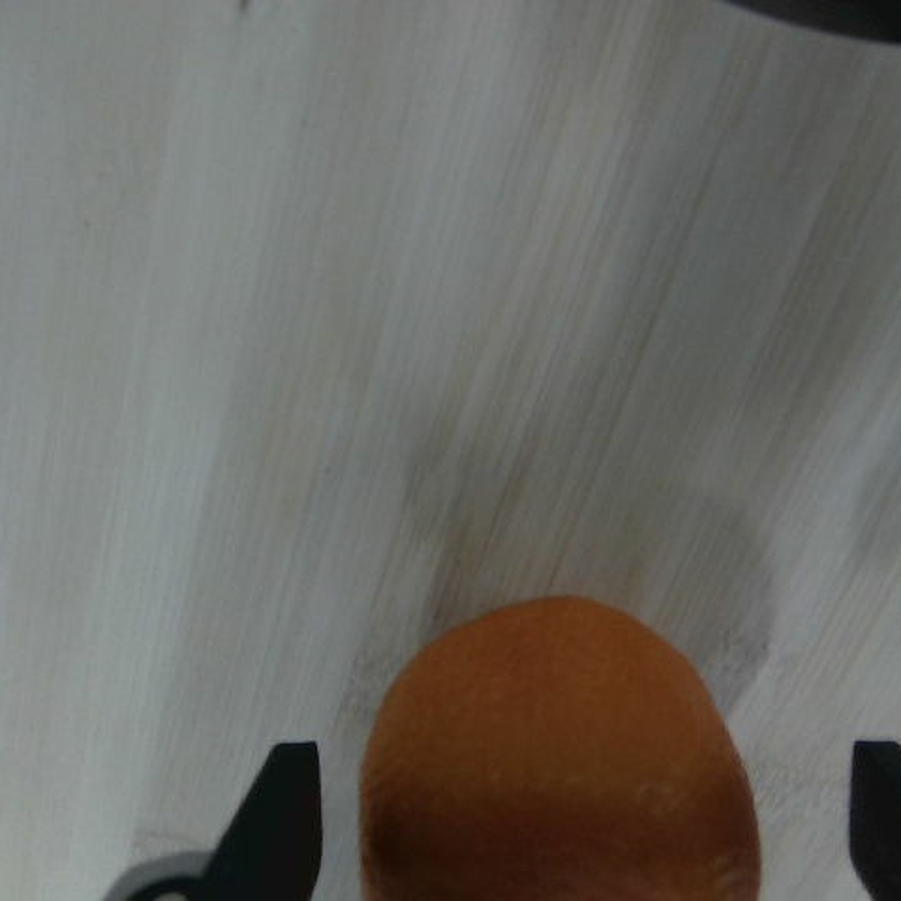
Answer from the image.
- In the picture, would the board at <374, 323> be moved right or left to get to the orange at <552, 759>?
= right
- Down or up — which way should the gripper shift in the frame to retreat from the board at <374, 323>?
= down
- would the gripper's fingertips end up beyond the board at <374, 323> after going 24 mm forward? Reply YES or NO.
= YES
